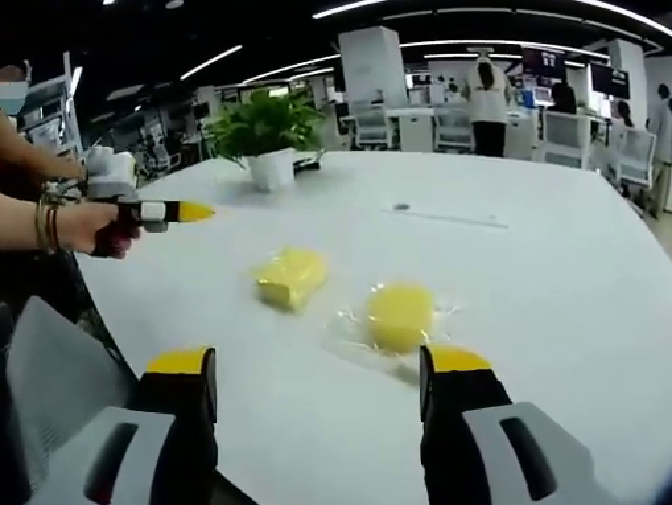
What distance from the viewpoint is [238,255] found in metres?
0.539

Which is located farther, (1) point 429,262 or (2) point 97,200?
(1) point 429,262

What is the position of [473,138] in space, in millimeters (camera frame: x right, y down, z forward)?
(1463, -1157, 2495)

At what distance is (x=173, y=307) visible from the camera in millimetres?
410

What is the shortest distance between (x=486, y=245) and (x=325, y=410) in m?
0.380

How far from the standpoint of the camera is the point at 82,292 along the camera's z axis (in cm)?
147.3

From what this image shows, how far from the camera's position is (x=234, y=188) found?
0.991 metres

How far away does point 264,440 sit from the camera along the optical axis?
0.714 ft

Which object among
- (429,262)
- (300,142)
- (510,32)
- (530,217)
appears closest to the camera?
(429,262)

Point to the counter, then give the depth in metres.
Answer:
[552,300], 0.302 metres

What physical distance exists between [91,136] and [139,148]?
120.4cm

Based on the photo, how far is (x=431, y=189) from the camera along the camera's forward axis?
706 mm

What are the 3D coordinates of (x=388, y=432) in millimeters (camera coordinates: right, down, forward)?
(51, 167, 215)

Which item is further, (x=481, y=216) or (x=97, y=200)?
(x=481, y=216)

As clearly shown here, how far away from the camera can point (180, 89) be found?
4.821 m

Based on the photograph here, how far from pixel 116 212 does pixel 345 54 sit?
20.100 feet

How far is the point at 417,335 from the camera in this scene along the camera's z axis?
282 mm

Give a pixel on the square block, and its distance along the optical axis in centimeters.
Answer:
(291, 275), 38.6 centimeters

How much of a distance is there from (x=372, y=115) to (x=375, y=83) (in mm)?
2415
